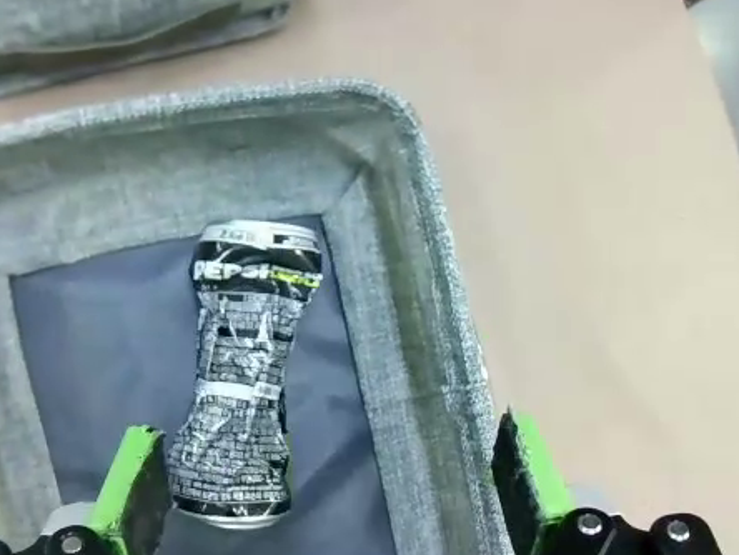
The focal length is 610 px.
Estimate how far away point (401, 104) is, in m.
0.24
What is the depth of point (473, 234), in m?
0.34
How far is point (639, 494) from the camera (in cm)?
33.5
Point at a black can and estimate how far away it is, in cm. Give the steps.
Pixel: (243, 370)
Endpoints: (226, 523), (263, 222)
Size in the image = sqrt((263 - 226)^2 + (523 - 222)^2) = 303 px
Actual size ≈ 13.1 cm
Distance = focal length * actual size / size in the image = 610 * 13.1 / 303 = 26.4 cm
